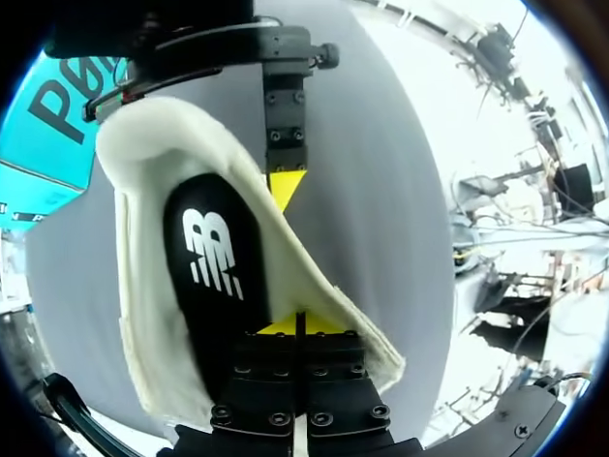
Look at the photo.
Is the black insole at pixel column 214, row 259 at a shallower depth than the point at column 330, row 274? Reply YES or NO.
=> YES
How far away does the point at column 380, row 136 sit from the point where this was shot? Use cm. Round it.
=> about 18 cm
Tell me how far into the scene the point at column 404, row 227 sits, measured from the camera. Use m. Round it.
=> about 0.18 m
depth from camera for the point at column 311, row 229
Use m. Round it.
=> about 0.16 m
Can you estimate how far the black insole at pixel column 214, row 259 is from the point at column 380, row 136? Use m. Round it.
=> about 0.18 m
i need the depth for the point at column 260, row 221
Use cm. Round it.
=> about 11 cm
